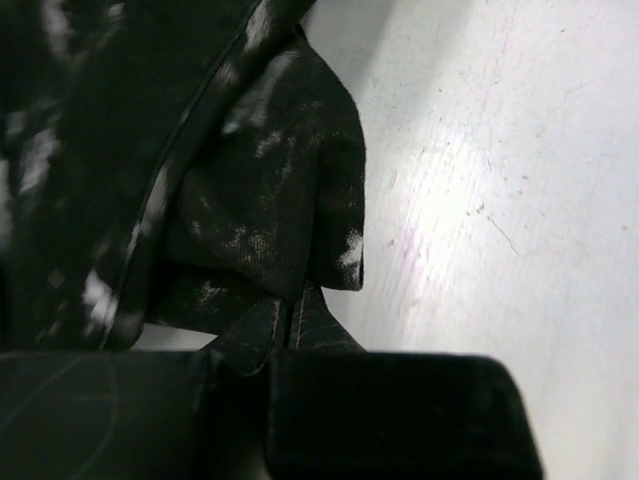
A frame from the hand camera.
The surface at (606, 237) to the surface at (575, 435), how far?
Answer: Estimated: 11 centimetres.
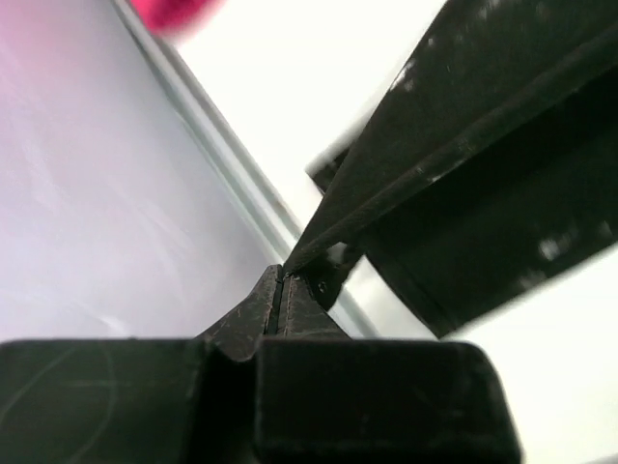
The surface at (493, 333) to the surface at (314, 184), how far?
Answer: Estimated: 16 centimetres.
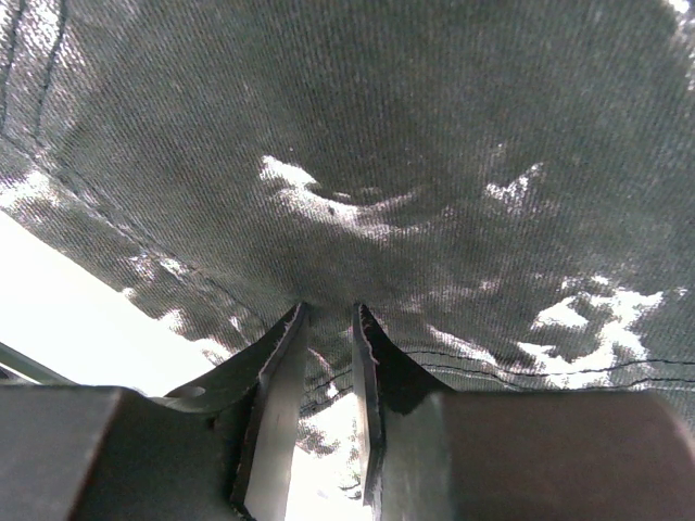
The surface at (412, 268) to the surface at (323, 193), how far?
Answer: Estimated: 4 centimetres.
